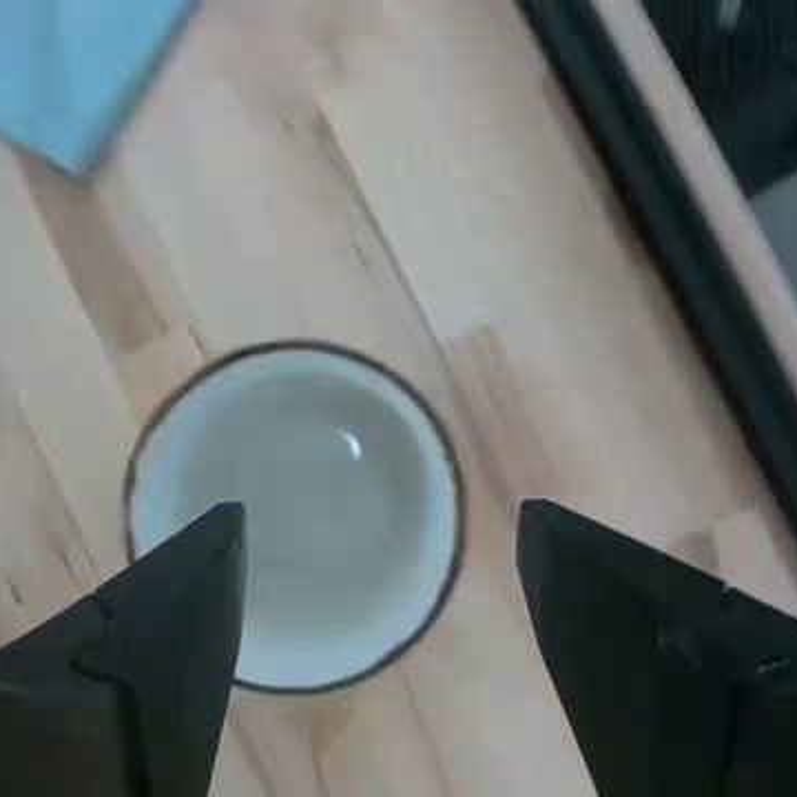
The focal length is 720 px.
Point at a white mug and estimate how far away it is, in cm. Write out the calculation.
Pixel: (295, 432)
Opposite edges: (192, 377), (415, 641)
Apparent size = √((415 − 192)² + (641 − 377)²) = 346 px
Real size ≈ 9.3 cm
Depth = focal length × real size ÷ apparent size = 720 × 9.3 ÷ 346 = 19.4 cm
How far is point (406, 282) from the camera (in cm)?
31.1
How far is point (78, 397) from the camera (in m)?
0.316
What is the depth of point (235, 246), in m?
0.315
